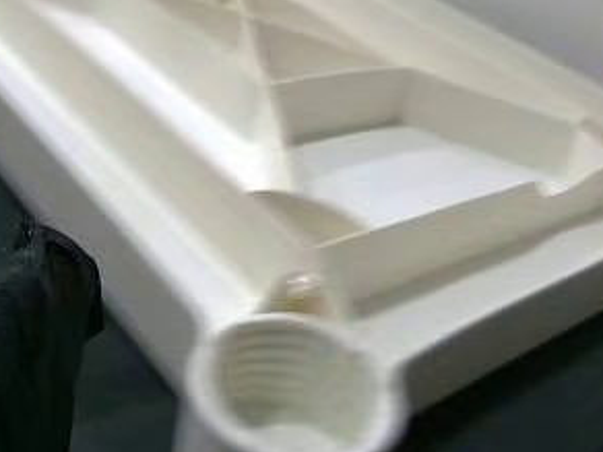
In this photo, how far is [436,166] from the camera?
0.413 m

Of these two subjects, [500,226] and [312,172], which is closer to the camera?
[500,226]

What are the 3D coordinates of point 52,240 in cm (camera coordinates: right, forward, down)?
(-2.8, 9.5, 0.2)

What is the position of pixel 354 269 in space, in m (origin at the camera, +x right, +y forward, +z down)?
(0.017, 0.271, 0.014)

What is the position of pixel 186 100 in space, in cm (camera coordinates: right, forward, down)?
(-5.5, 39.9, -6.1)

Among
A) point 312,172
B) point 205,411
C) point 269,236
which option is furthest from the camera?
point 312,172

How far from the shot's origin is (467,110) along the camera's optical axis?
0.454m

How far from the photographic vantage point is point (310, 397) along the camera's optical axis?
8.95 inches

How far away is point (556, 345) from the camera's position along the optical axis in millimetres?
305

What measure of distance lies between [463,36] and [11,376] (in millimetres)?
480

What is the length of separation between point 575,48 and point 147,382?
411mm

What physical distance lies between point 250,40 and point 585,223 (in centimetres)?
18.7

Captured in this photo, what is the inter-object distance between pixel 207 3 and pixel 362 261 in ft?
0.742

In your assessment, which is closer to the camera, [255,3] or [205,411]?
[205,411]

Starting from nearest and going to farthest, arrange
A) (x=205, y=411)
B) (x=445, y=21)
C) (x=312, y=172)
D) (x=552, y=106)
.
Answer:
(x=205, y=411) → (x=312, y=172) → (x=552, y=106) → (x=445, y=21)

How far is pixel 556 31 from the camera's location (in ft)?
1.826

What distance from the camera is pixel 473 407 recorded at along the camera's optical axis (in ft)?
0.883

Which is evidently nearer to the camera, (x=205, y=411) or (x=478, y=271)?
(x=205, y=411)

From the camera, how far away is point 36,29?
35.3 centimetres

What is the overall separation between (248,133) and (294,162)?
0.024m

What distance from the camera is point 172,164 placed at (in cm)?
29.5

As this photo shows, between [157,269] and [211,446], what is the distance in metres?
0.070

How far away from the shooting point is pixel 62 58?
0.339m
